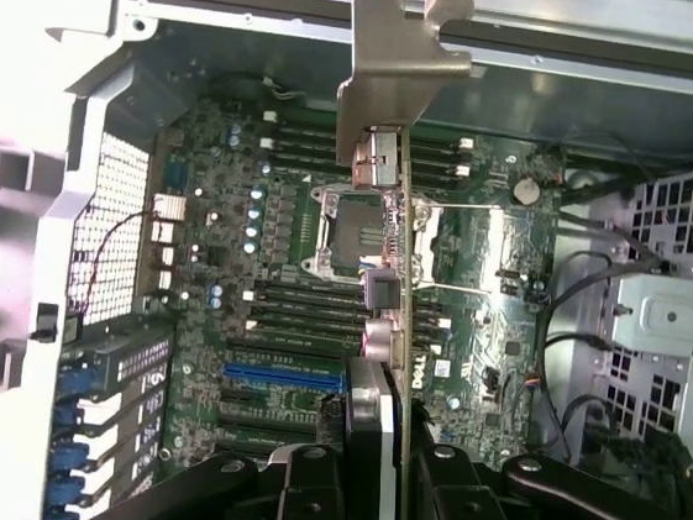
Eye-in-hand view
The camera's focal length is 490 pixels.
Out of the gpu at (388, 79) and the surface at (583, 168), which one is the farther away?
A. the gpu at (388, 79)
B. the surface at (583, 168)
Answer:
B. the surface at (583, 168)
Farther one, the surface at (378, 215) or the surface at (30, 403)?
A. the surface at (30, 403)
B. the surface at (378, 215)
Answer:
B. the surface at (378, 215)
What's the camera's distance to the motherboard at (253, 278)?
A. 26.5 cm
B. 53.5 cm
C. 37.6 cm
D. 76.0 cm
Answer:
C. 37.6 cm
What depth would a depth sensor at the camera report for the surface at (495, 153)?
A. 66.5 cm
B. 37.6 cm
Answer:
B. 37.6 cm
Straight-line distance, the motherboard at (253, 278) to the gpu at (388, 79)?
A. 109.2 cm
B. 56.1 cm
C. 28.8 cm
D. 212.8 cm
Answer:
C. 28.8 cm
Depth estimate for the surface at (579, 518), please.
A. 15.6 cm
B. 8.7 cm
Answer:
B. 8.7 cm
